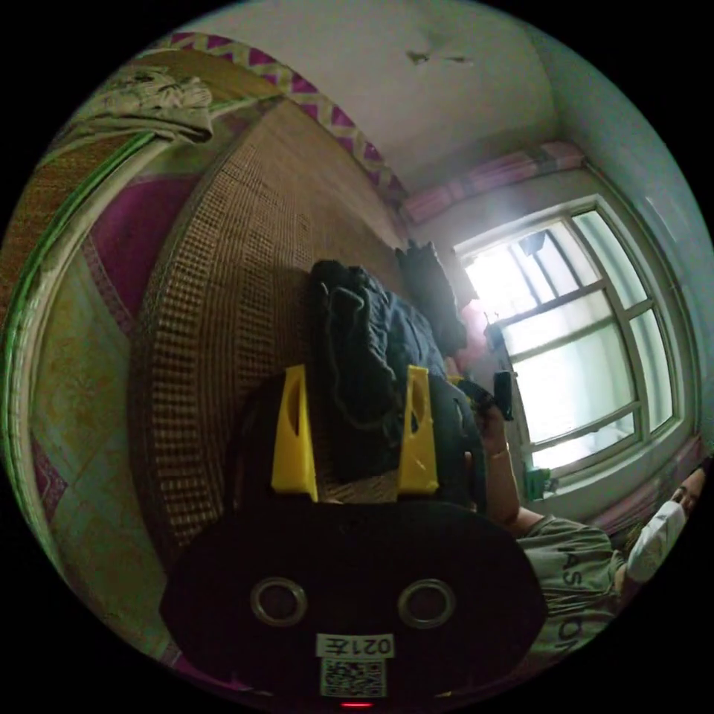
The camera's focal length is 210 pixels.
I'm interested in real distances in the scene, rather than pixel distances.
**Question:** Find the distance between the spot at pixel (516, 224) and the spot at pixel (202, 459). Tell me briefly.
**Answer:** It comes to 215.4 cm.

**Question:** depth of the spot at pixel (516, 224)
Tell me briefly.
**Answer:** 122.4 cm, roughly.

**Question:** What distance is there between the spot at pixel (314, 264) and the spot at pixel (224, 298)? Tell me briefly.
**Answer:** Best guess: 14.0 cm.

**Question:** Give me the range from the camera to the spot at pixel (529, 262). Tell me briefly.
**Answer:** Close to 131.4 cm.

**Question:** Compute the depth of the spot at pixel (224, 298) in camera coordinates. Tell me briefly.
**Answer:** Close to 13.0 cm.

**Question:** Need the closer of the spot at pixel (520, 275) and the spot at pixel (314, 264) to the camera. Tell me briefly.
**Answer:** That's the spot at pixel (314, 264).

